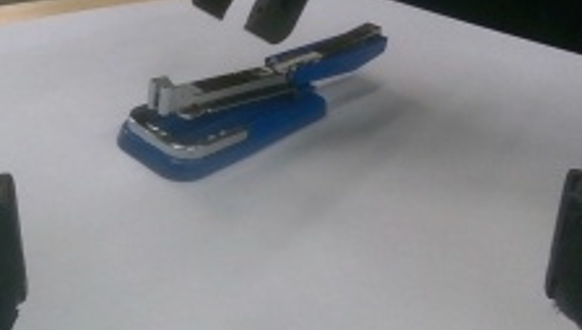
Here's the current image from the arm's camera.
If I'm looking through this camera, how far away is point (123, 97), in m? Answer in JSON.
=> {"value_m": 0.340}
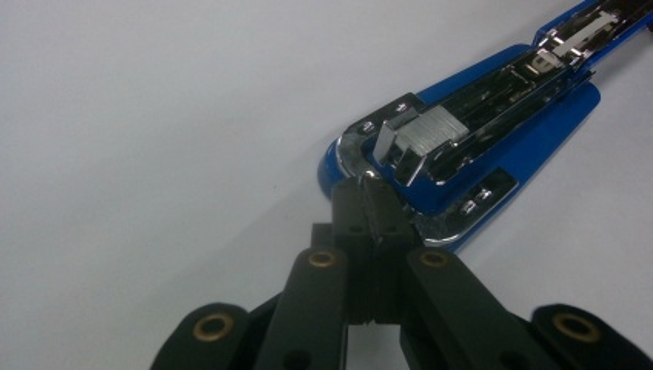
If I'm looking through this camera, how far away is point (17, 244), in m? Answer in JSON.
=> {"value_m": 0.101}
